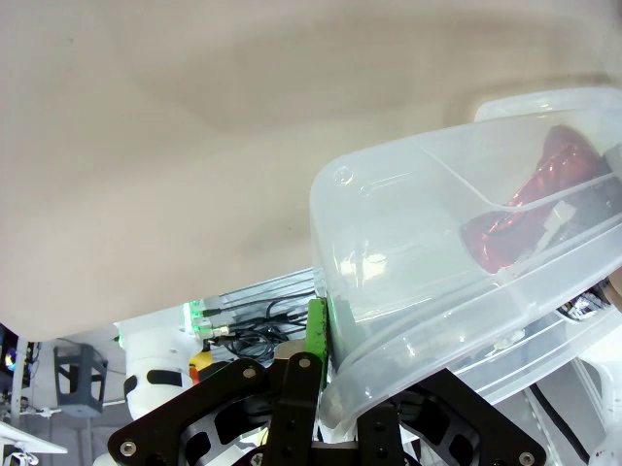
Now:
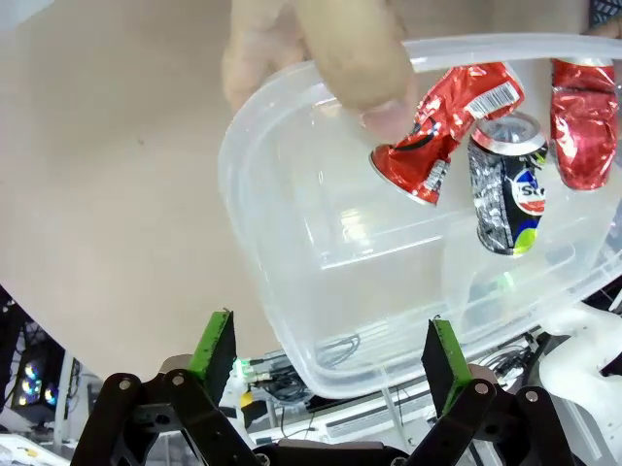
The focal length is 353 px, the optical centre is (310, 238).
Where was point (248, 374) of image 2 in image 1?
[201, 328]
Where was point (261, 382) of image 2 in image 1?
[222, 339]
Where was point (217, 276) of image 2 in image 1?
[125, 162]
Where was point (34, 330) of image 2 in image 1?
out of view
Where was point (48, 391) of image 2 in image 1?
[8, 357]
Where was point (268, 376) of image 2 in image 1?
[228, 330]
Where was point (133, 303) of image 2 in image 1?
[20, 215]
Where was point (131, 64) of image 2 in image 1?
out of view
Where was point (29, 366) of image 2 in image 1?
out of view
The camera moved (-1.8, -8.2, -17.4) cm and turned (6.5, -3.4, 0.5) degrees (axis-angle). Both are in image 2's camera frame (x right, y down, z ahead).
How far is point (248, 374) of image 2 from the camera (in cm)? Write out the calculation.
Same point in image 1: (201, 328)
Lens distortion: too large to triangulate
Depth ≈ 77.4 cm
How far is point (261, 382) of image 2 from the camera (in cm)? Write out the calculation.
Same point in image 1: (222, 339)
Lens distortion: too large to triangulate
Depth ≈ 91.0 cm
